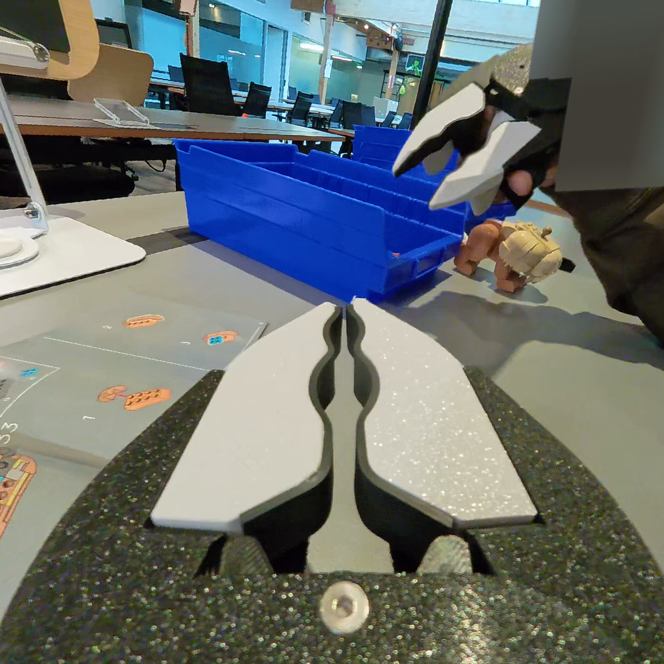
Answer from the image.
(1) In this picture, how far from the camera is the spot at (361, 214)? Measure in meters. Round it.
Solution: ~0.35 m
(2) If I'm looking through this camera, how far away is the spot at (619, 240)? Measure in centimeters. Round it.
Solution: ~36 cm
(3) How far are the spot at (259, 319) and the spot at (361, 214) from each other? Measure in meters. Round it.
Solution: ~0.13 m
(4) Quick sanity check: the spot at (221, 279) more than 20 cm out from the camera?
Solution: yes
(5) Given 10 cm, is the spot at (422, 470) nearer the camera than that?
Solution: yes
